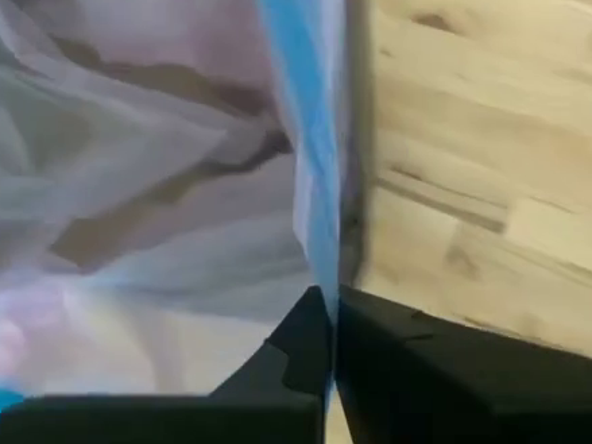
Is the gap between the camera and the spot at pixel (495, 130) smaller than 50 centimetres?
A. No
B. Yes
B.
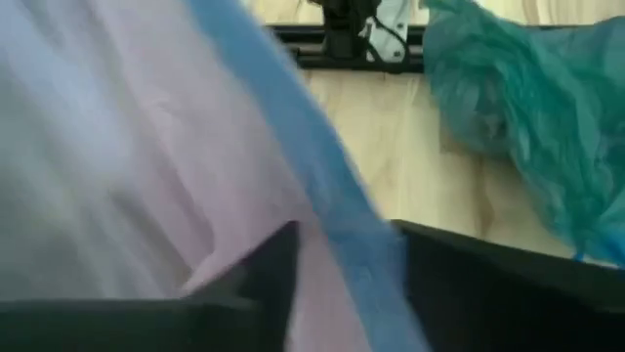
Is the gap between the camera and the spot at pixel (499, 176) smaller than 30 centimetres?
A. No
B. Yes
A.
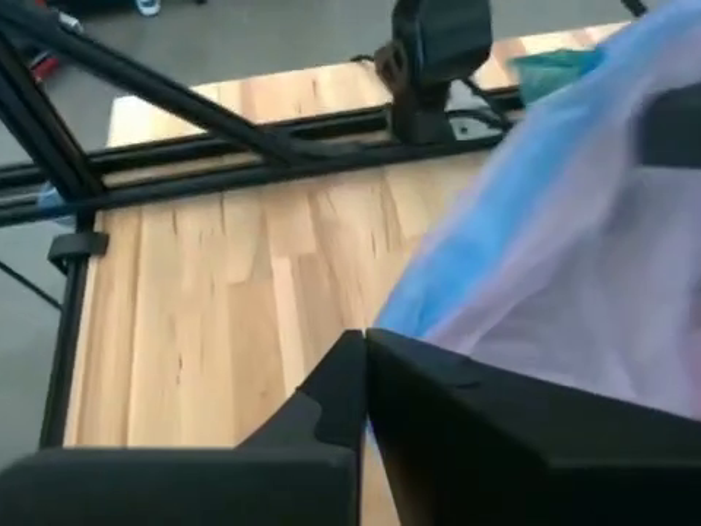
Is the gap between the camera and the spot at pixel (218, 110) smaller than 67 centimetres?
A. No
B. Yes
B.
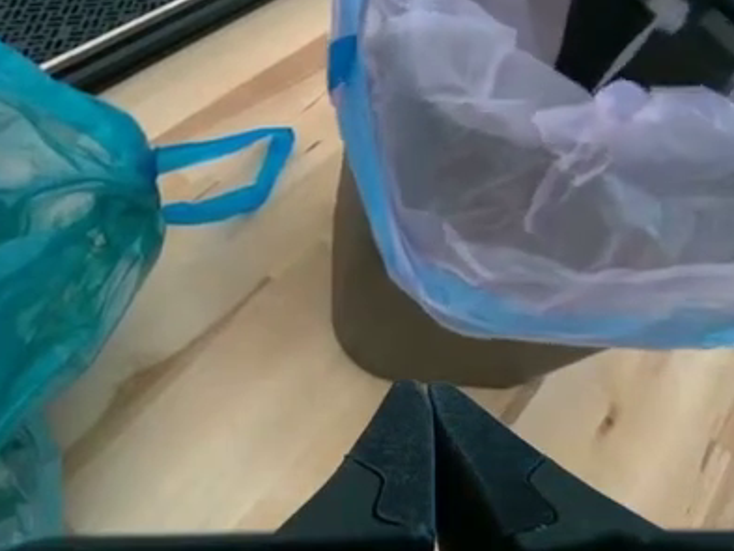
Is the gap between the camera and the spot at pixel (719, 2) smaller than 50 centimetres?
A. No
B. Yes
B.
